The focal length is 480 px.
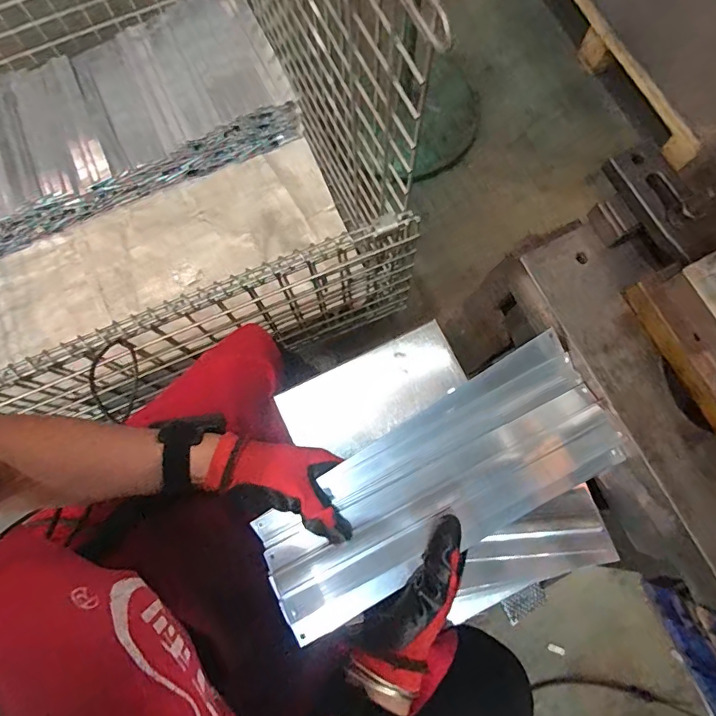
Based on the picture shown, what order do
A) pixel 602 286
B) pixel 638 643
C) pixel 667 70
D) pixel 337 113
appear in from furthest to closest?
1. pixel 667 70
2. pixel 638 643
3. pixel 337 113
4. pixel 602 286

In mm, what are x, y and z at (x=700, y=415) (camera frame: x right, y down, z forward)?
(297, 50, 414)

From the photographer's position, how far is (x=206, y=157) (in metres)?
1.038

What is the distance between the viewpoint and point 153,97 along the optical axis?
3.831ft

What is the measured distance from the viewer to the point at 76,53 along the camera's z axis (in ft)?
3.378

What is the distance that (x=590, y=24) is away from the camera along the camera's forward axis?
1.177m

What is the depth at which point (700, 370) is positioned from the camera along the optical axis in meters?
0.406

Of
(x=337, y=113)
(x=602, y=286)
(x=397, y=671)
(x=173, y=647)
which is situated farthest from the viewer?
(x=337, y=113)

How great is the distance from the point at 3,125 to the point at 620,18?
1.459 meters

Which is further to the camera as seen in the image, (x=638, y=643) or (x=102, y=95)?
(x=102, y=95)

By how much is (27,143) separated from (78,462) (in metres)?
1.114

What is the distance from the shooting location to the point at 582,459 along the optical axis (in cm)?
41.7

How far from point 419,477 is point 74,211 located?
3.238 feet

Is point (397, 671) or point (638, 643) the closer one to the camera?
point (397, 671)

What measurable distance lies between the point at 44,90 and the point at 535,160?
45.65 inches

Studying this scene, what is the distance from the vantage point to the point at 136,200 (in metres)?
1.069

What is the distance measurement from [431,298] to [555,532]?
0.740 meters

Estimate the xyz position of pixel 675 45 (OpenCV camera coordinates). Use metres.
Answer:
(0.717, -0.707, 1.078)

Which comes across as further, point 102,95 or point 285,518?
point 102,95

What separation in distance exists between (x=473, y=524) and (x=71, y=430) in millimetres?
337

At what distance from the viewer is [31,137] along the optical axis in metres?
1.130

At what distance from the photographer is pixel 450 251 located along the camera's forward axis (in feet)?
3.841

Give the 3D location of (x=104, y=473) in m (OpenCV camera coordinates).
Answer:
(-0.209, 0.095, 0.393)
